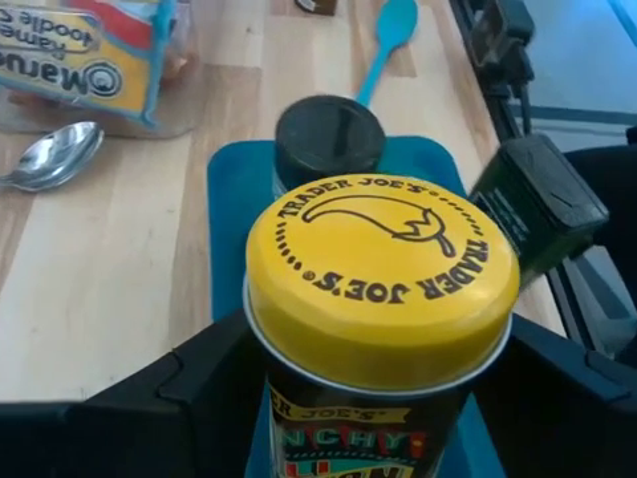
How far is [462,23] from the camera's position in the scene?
1.363 feet

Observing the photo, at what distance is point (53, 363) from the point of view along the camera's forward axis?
21.8cm

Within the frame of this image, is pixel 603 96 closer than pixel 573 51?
Yes

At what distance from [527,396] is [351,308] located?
0.129 feet

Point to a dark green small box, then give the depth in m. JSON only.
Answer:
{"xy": [538, 206], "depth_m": 0.201}

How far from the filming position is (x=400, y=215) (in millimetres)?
78

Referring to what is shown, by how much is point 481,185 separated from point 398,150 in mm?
50

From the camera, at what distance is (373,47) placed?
381mm

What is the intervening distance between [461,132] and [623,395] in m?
0.305

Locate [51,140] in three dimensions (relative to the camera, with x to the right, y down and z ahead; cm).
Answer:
(-16.4, -6.1, 26.7)

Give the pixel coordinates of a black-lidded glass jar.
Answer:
(328, 136)

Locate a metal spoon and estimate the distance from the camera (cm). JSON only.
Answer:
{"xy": [53, 159], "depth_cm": 26.4}

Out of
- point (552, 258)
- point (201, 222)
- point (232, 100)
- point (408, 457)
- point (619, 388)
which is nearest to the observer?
point (619, 388)

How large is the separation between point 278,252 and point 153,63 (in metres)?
0.248

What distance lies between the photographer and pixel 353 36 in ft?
1.267

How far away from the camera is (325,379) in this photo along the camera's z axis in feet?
0.220

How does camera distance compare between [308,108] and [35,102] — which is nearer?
[308,108]

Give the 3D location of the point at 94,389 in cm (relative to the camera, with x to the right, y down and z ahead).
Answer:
(-11.0, 7.4, 21.3)

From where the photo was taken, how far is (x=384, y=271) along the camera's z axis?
66 millimetres

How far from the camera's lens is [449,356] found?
63 mm
